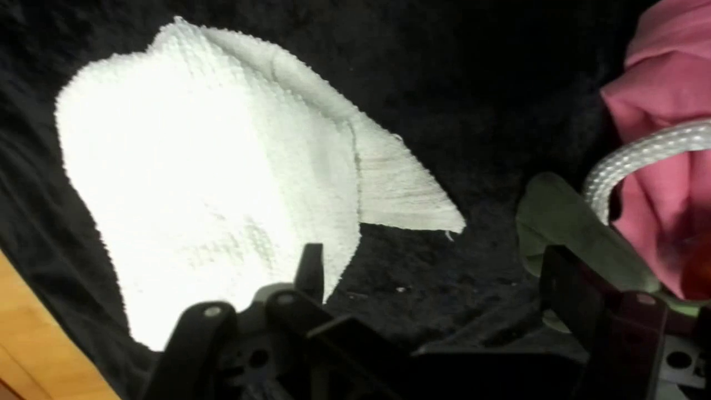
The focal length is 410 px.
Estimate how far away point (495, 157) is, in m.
0.229
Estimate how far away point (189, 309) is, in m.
0.108
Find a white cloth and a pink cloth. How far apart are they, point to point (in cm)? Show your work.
White cloth: pixel (230, 165), depth ≈ 19.3 cm
Pink cloth: pixel (657, 98), depth ≈ 17.3 cm
Gap across the image ≈ 19.0 cm
Depth gap = 19.3 - 17.3 = 2.0 cm
Total distance = sqrt(gap across the image^2 + depth gap^2) = sqrt(19.0^2 + 2.0^2) = 19.1 cm
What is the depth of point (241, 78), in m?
0.180
